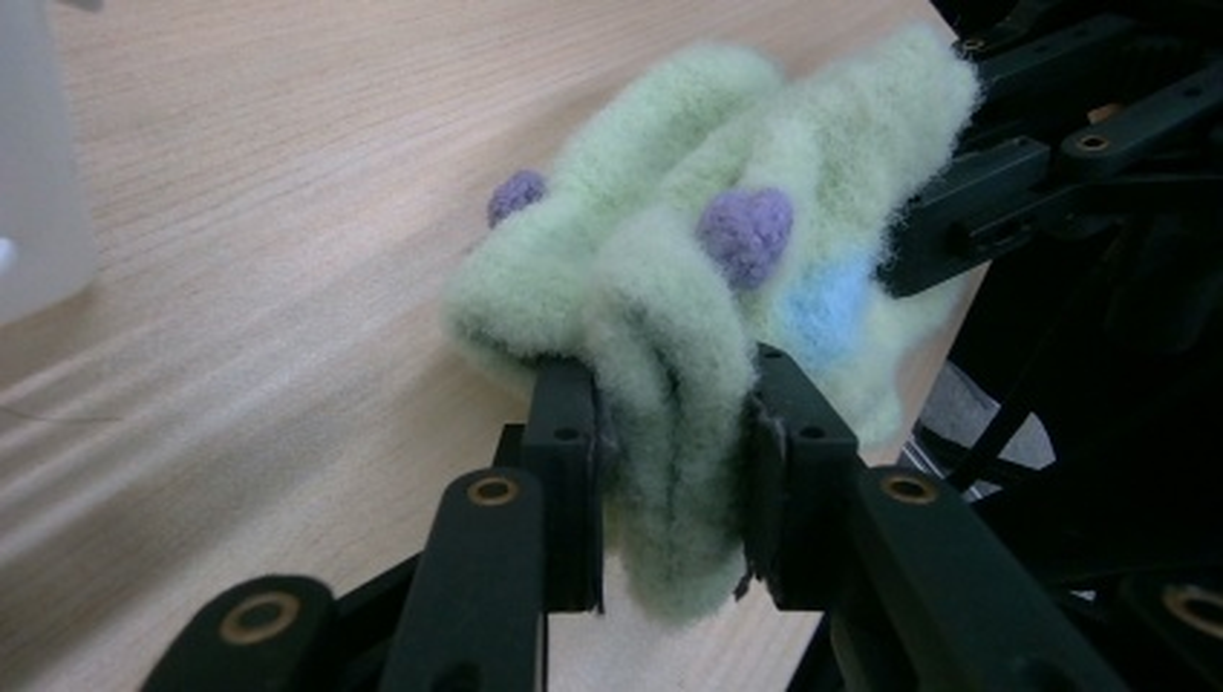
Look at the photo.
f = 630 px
Query: Give me the range from the camera to the purple bump at (745, 223). I need it in inches. Just the number.
Result: 3.3
Query: Determine the physical width of the purple bump at (745, 223). I need it in inches. Just the number.
Result: 0.5
